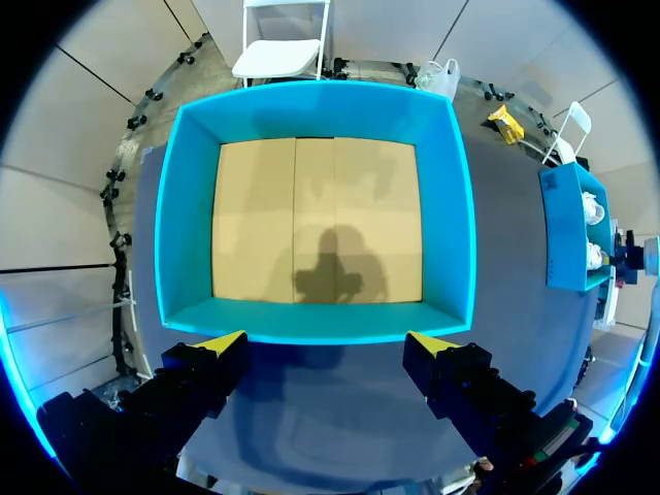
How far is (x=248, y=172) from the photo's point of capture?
33.7 centimetres

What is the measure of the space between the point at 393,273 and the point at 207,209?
12.78 inches

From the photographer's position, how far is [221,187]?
1.104ft

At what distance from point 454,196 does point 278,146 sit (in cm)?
28.5

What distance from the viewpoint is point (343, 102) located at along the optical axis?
0.241 m

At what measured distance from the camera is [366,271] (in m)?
0.340

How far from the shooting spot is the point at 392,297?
0.339 meters

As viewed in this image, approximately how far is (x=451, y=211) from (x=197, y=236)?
0.364 meters

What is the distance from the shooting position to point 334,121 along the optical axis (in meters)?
0.289

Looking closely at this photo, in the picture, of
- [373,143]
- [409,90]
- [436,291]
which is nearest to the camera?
[409,90]

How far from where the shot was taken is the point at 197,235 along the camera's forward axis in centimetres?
29.4

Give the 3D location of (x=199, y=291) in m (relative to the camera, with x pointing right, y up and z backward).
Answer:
(-0.202, -0.062, -0.297)

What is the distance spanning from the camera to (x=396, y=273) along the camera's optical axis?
1.117ft

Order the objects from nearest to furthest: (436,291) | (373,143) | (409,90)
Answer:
(409,90)
(436,291)
(373,143)

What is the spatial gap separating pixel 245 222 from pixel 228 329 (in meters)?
0.187

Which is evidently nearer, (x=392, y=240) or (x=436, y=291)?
(x=436, y=291)

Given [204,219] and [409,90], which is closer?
[409,90]

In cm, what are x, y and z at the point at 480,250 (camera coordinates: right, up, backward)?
(29.0, 0.4, -34.4)

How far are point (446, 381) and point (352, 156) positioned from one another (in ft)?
1.139

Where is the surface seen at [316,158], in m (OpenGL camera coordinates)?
(-0.020, 0.156, -0.338)

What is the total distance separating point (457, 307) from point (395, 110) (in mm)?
274

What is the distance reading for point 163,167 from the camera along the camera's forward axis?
205 mm

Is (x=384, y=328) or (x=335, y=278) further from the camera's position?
(x=335, y=278)
